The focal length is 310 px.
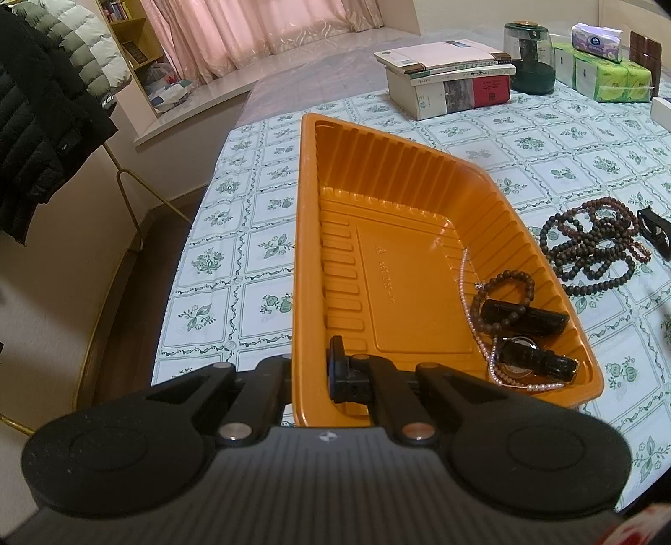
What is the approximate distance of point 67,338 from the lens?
2.793 feet

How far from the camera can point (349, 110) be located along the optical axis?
1.981 feet

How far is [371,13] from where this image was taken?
144.9 cm

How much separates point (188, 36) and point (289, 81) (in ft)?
4.096

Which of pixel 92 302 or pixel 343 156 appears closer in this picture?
pixel 343 156

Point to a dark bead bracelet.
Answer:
(503, 289)

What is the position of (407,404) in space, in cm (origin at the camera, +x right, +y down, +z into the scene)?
(1.9, 3.4, 6.9)

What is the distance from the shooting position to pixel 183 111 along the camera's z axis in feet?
4.191

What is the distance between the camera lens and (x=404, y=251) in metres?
0.264

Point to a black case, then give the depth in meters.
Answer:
[524,318], 0.196 meters

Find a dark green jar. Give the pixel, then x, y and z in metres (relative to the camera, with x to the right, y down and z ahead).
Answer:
(530, 55), at (0.436, -0.451, 0.445)

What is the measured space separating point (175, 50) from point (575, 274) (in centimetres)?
228.0

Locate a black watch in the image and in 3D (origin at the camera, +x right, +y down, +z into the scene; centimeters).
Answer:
(528, 358), at (13.5, 6.2, 17.1)

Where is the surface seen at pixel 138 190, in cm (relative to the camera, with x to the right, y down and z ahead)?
(-99.9, -39.6, 140.7)

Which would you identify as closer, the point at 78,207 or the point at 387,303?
the point at 387,303

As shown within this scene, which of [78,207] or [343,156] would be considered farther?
[78,207]

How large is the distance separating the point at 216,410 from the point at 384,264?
0.194 meters

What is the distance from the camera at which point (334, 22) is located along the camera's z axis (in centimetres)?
155.3

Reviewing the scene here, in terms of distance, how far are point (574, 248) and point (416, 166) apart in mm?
189

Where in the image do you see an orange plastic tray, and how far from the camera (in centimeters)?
(310, 235), 15.7 centimeters

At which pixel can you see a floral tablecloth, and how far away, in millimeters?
(545, 138), 377 millimeters

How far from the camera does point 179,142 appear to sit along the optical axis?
4.379 feet

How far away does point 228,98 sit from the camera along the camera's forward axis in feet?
4.011
